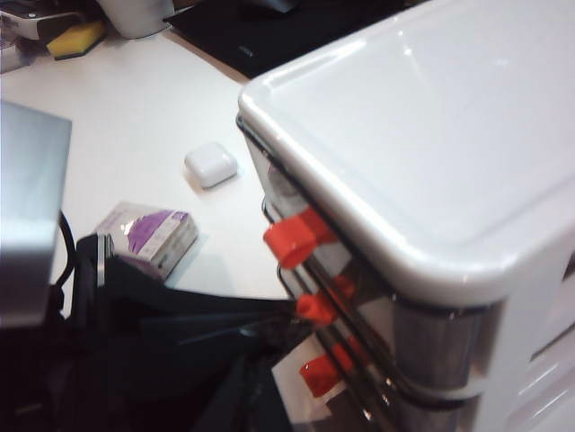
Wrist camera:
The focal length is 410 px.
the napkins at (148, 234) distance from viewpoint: 31.8 centimeters
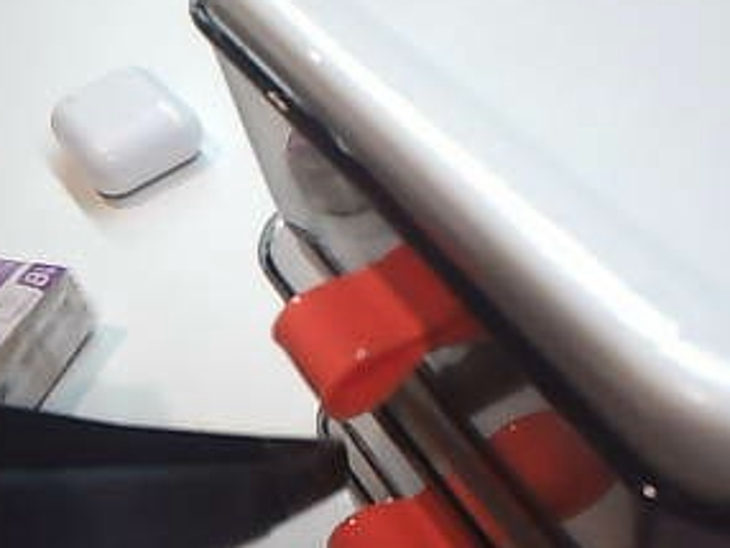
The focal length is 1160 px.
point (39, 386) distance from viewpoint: 32.6 centimeters
